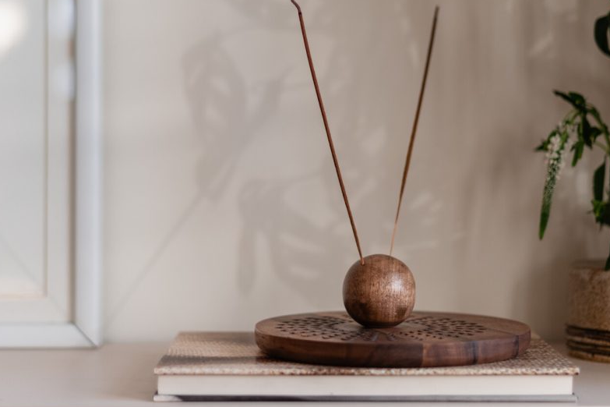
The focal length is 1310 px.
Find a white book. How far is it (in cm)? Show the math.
Pixel: (326, 383)
Endpoints: (154, 370), (572, 383)
Size in the image = √((572 − 154)² + (383 − 370)²) = 418 px
True size ≈ 27.0 cm
Depth = focal length × true size / size in the image = 1310 × 27.0 / 418 = 84.6 cm
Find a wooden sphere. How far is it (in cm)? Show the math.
Pixel: (379, 291)
Endpoints: (348, 313), (409, 270)
Size in the image = √((409 − 348)² + (313 − 270)²) = 75 px
True size ≈ 5.1 cm
Depth = focal length × true size / size in the image = 1310 × 5.1 / 75 = 89.1 cm
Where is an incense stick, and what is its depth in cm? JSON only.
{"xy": [328, 133], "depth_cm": 93.9}
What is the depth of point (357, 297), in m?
0.902
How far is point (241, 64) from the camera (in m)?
1.099
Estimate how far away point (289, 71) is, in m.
1.098
